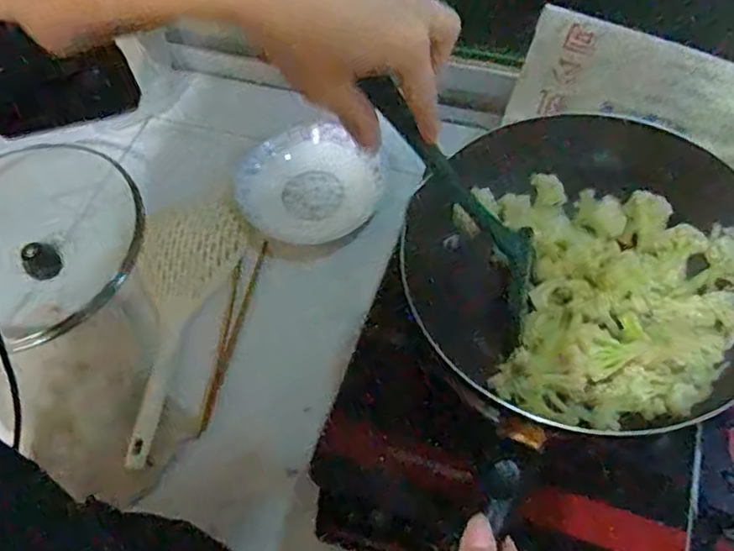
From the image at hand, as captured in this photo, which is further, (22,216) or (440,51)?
(22,216)

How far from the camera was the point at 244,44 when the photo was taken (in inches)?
35.86

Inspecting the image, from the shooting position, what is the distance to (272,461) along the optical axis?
25.58 inches

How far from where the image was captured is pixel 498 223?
1.829ft

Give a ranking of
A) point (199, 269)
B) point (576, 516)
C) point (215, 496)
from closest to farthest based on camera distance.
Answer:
1. point (576, 516)
2. point (215, 496)
3. point (199, 269)

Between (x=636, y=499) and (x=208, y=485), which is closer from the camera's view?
(x=636, y=499)

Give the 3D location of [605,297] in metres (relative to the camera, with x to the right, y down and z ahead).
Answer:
(0.189, 0.018, 0.509)

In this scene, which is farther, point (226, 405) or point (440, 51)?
point (226, 405)

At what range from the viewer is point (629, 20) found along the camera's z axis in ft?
2.286

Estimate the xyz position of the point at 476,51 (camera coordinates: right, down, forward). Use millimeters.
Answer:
(131, -267, 764)

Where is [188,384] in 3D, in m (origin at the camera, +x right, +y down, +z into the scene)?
(-0.193, 0.117, 0.690)

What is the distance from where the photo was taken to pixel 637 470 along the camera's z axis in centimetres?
52.5

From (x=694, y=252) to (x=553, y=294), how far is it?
119 mm

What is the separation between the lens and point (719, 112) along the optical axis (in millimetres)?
717

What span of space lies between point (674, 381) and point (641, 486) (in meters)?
0.108

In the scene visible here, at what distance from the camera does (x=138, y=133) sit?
87.7 centimetres

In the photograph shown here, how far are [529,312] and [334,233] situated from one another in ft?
1.045

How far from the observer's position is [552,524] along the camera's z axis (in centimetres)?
51.4

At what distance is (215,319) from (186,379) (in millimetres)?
72

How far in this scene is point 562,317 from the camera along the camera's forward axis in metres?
0.511

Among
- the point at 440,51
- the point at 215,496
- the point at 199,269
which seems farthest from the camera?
the point at 199,269

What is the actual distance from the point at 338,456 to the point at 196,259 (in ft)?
0.976

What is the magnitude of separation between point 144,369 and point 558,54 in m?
0.587
